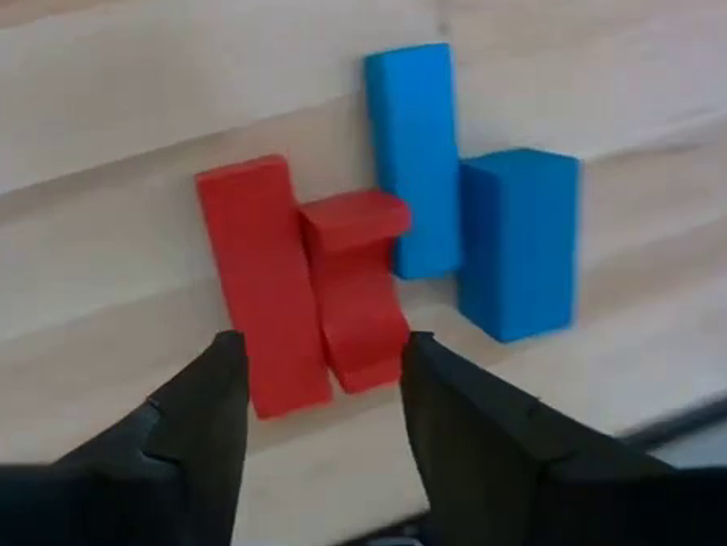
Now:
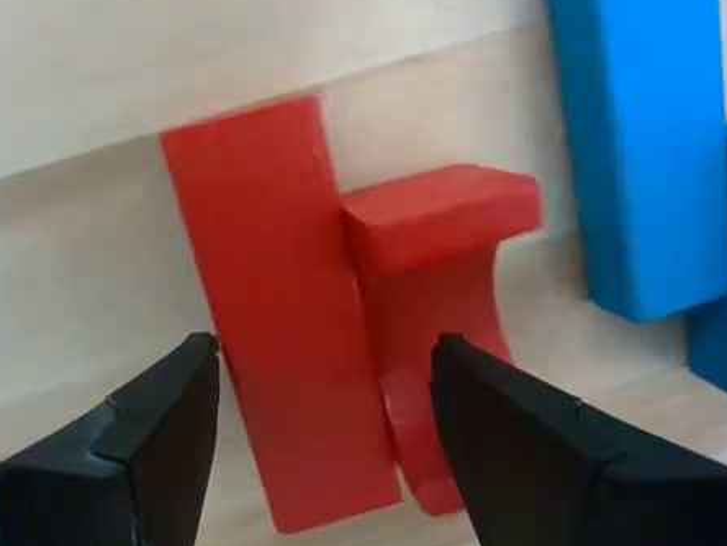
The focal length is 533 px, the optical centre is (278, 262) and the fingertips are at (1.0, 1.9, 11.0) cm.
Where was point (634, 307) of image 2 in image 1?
[401, 269]
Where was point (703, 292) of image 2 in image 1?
[450, 262]
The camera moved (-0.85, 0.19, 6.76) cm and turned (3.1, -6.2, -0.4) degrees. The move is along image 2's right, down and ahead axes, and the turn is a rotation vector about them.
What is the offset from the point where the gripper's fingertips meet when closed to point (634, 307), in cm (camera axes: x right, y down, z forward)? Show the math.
In image 1: (401, 269)
Lens distortion: small
Corrected for the turn = (401, 269) rotated by (-3.1, 6.2, 0.4) degrees = (464, 300)
Parallax in x = 464 − 634 = -170 px
Pixels from centre = 464 − 278 = 186 px
Depth = (focal length × move right − pixels from centre × move ahead) ÷ parallax = (533 × (-0.85) − 186 × 6.76) ÷ (-170) = (-453.05 − 1257.36) ÷ (-170) = -1710.41 ÷ (-170) = 10.1 cm
Right of the camera = (x − centre x) × depth ÷ focal length = (634 − 278) × 10.1 ÷ 533 = 6.7 cm
Down from the camera = (y − centre y) × depth ÷ focal length = (307 − 262) × 10.1 ÷ 533 = 0.9 cm
Offset = (right, down, depth) − fingertips = (6.7, 0.9, 10.1) − (1.0, 1.9, 11.0) = (5.7, -1.0, -0.9) cm
Between the fingers? no
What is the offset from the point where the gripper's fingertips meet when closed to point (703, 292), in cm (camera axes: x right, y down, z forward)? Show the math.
In image 1: (450, 262)
Lens distortion: small
Corrected for the turn = (450, 262) rotated by (-3.1, 6.2, 0.4) degrees = (516, 293)
Parallax in x = 516 − 703 = -187 px
Pixels from centre = 516 − 278 = 238 px
Depth = (focal length × move right − pixels from centre × move ahead) ÷ parallax = (533 × (-0.85) − 238 × 6.76) ÷ (-187) = (-453.05 − 1608.88) ÷ (-187) = -2061.93 ÷ (-187) = 11.0 cm
Right of the camera = (x − centre x) × depth ÷ focal length = (703 − 278) × 11.0 ÷ 533 = 8.8 cm
Down from the camera = (y − centre y) × depth ÷ focal length = (292 − 262) × 11.0 ÷ 533 = 0.6 cm
Offset = (right, down, depth) − fingertips = (8.8, 0.6, 11.0) − (1.0, 1.9, 11.0) = (7.8, -1.3, 0.0) cm
Between the fingers? no
